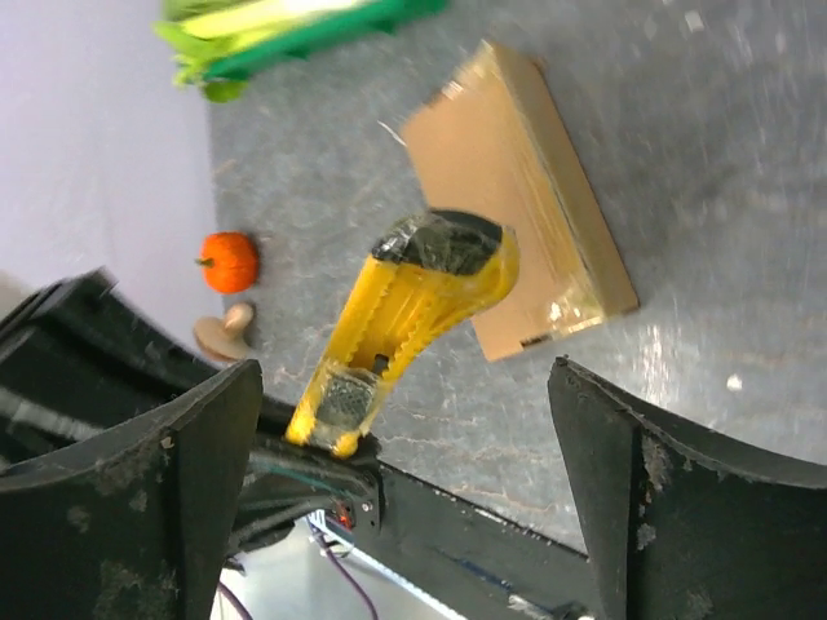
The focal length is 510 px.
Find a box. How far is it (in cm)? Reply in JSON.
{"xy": [492, 154], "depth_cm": 31.7}
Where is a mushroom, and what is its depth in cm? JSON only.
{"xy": [220, 336], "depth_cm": 65.4}
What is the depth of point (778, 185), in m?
0.261
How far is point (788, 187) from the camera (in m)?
0.259
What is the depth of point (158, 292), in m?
0.734
